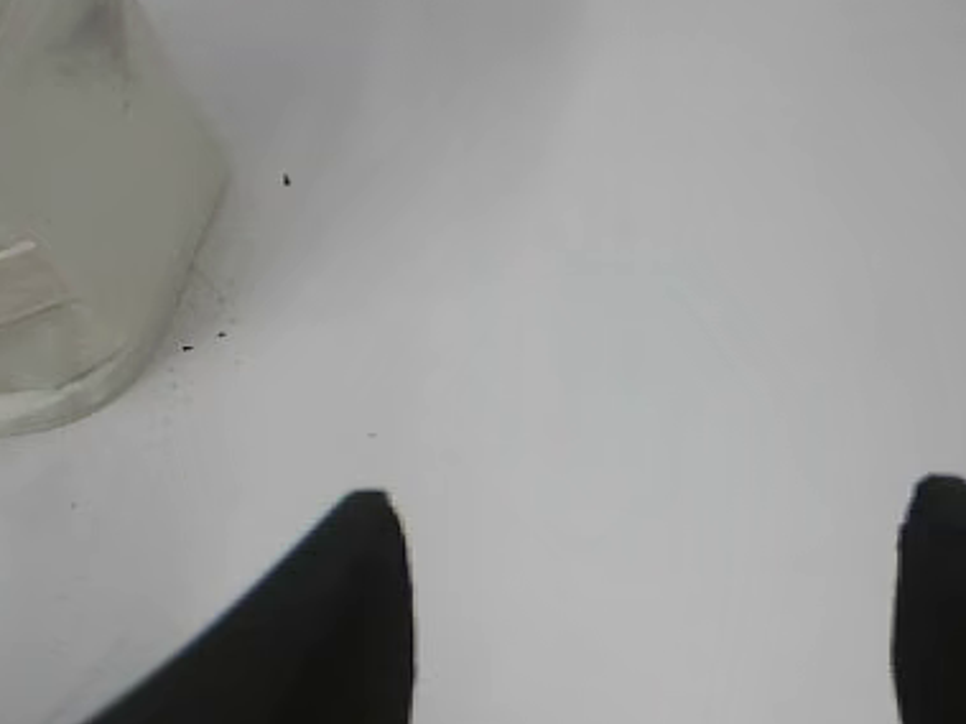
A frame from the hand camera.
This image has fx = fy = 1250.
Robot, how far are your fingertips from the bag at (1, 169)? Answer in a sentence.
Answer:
From the end effector fingertips to the bag at (1, 169) it is 26.4 centimetres.
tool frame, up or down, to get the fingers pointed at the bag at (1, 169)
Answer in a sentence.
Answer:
For pointing at the bag at (1, 169), the required vertical shift in the tool frame is down.
